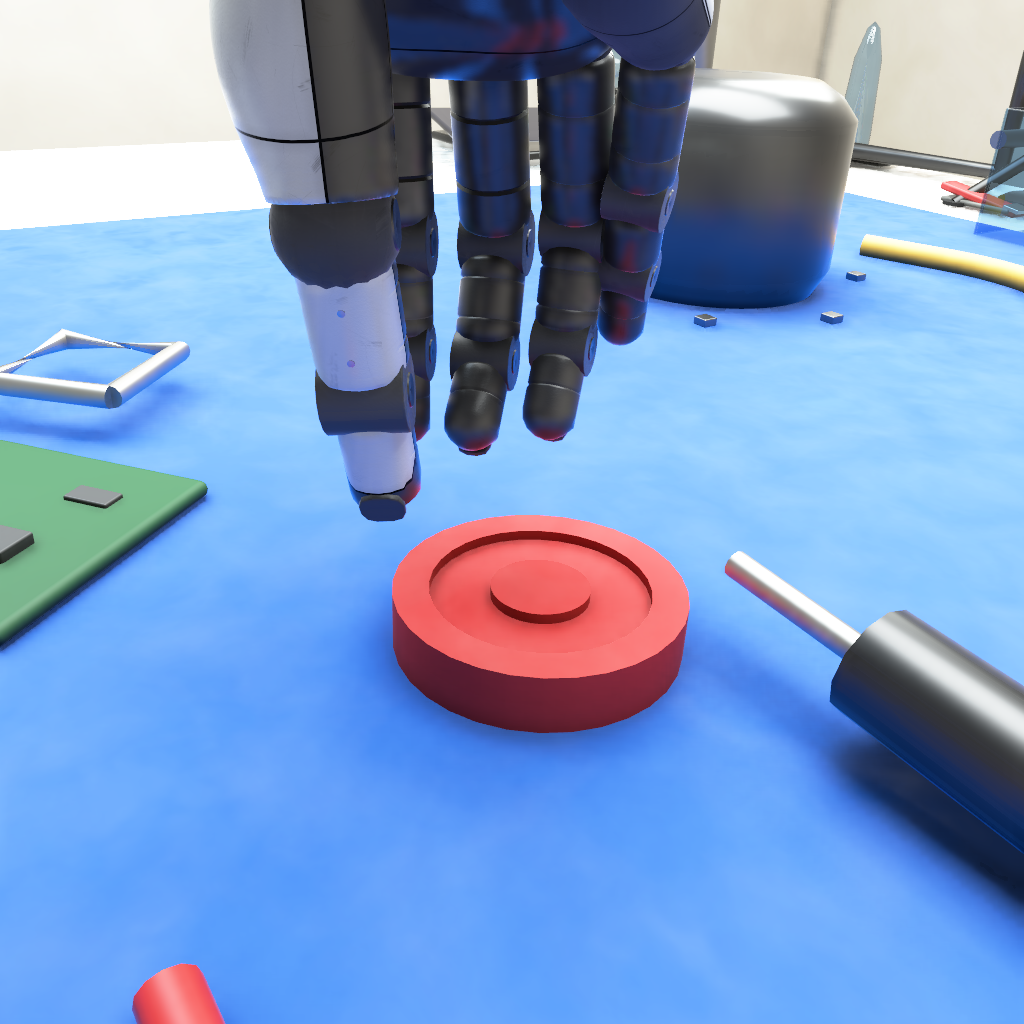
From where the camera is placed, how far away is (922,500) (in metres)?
0.47

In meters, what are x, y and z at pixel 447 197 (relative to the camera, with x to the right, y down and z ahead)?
(-0.070, -0.343, 1.073)

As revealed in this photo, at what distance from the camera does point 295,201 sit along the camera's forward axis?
227 mm

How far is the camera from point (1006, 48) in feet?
8.95

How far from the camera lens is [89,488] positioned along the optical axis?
428mm

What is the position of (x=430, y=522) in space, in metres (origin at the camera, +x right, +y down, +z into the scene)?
(-0.036, 0.005, 0.435)

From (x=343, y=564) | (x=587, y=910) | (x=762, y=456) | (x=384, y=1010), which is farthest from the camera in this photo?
(x=762, y=456)

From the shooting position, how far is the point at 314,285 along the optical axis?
242mm

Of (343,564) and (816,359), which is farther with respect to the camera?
(816,359)

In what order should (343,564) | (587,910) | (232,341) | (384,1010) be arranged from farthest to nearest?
(232,341)
(343,564)
(587,910)
(384,1010)

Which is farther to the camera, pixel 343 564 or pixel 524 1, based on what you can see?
pixel 343 564

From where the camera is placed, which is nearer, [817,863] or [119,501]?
[817,863]

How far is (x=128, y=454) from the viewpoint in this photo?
0.48m

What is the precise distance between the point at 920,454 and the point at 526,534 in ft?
0.83

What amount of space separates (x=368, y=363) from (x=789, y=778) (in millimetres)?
178

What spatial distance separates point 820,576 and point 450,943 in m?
0.23

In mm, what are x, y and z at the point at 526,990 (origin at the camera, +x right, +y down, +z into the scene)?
(3, 115, 235)

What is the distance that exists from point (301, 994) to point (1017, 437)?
0.48 meters

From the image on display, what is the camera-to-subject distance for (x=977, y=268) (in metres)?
0.85

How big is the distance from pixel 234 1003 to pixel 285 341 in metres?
0.47

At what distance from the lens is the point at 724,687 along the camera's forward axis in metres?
0.34

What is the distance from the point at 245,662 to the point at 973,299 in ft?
2.26

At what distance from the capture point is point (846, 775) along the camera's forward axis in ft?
1.00
